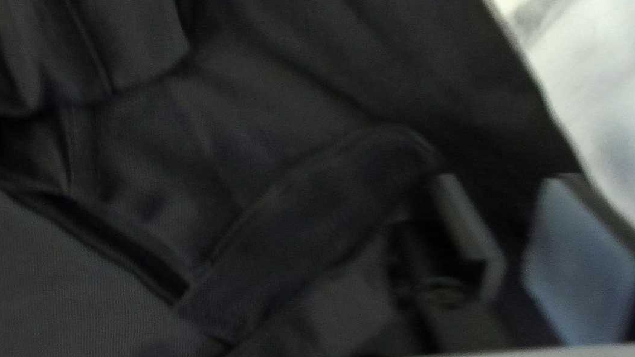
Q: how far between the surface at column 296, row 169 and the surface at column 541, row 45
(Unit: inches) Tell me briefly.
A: Looks like 3.3 inches.
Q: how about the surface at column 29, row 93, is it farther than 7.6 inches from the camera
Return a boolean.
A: false
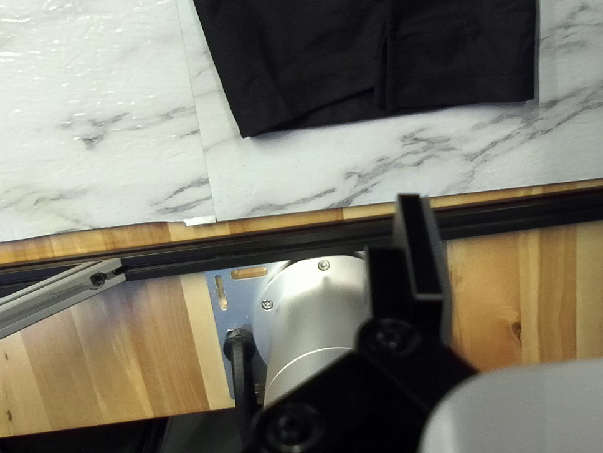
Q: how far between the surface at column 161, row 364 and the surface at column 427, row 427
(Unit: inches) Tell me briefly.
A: Looks like 19.8 inches.
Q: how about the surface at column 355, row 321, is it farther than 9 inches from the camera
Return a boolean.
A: true
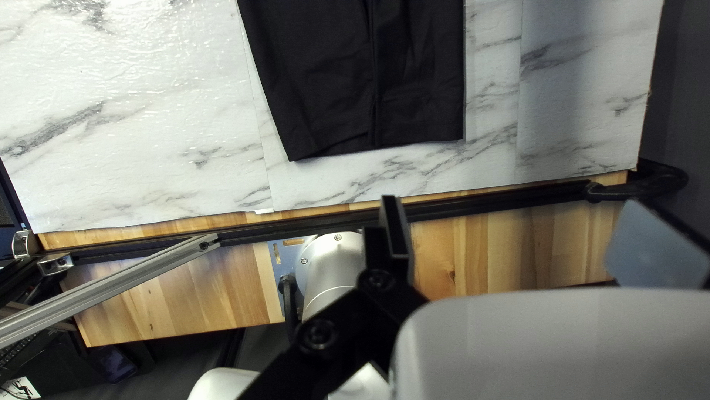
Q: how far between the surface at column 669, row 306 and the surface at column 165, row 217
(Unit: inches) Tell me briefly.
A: Looks like 20.0 inches.
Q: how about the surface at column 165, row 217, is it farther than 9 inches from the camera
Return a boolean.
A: true
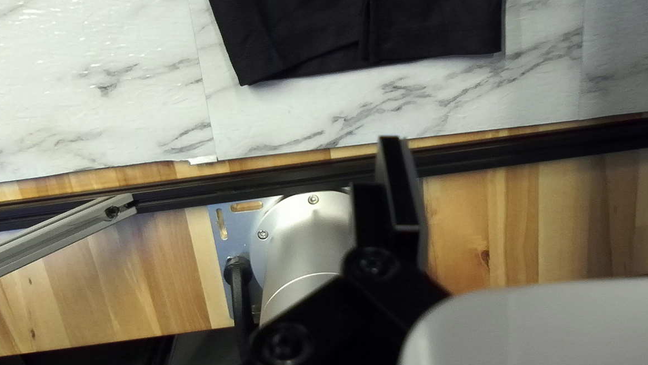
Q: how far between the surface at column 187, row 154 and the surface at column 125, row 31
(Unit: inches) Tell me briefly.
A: Looks like 4.4 inches.
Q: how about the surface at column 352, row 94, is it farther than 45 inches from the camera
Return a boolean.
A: false
